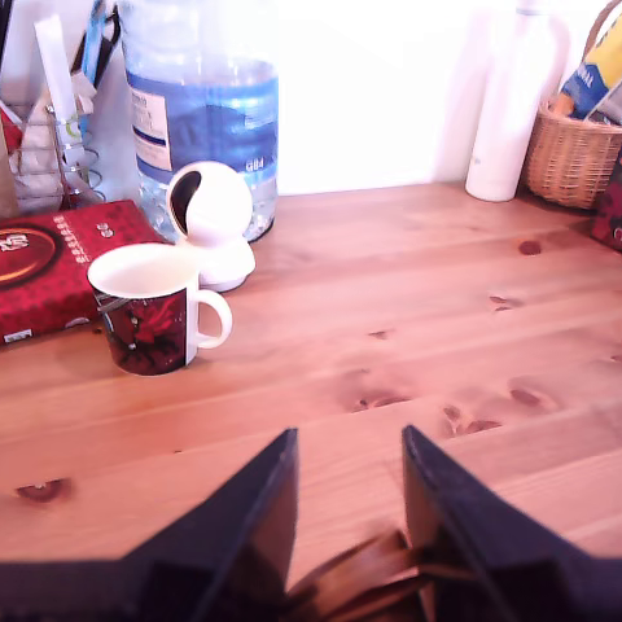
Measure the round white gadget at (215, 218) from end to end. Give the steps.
Physical size ≈ 11.5 cm
Edges: (194, 164), (241, 283)
Size in pixels = √((241 - 194)² + (283 - 164)²) = 128 px
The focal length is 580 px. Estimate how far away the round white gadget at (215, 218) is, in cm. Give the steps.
Depth = focal length × physical size / size in pixels = 580 × 11.5 / 128 = 52.1 cm
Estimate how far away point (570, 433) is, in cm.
42.9
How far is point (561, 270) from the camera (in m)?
0.642
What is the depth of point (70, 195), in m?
0.623
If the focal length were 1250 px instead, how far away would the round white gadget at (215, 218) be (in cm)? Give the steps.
Depth = focal length × physical size / size in pixels = 1250 × 11.5 / 128 = 112.3 cm
